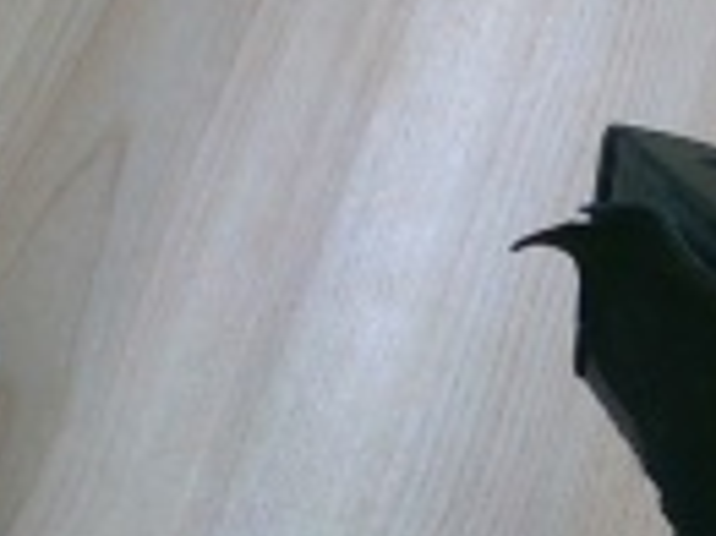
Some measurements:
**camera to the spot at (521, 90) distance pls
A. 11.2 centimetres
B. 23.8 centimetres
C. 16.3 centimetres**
B

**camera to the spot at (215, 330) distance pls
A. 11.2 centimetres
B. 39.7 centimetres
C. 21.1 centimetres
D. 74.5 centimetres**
C

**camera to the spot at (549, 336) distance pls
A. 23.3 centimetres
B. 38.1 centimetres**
A

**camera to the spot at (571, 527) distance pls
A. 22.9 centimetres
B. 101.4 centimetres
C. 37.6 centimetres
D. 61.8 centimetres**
A

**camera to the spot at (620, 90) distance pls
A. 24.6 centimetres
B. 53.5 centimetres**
A

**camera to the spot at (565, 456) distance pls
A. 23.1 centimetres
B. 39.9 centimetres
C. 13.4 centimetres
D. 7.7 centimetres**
A

